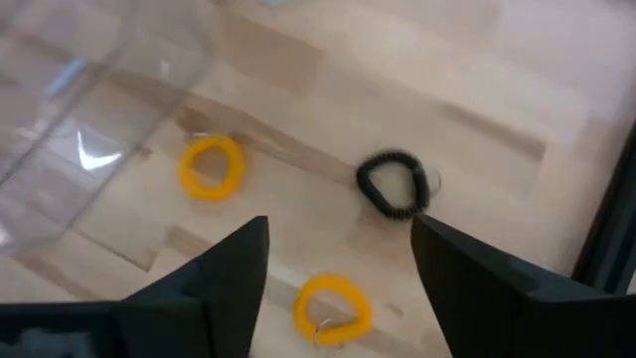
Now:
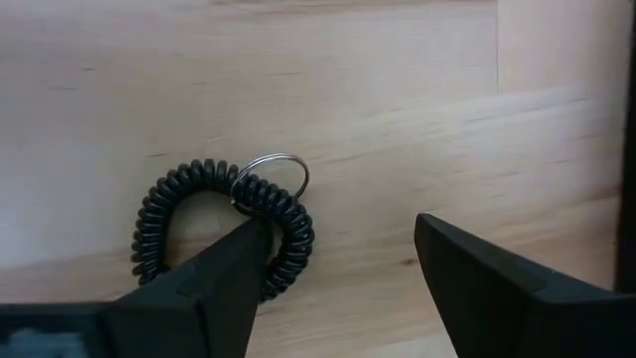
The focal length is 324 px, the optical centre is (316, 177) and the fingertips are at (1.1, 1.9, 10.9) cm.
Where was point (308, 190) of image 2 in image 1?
[440, 191]
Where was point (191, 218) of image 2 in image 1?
[381, 177]
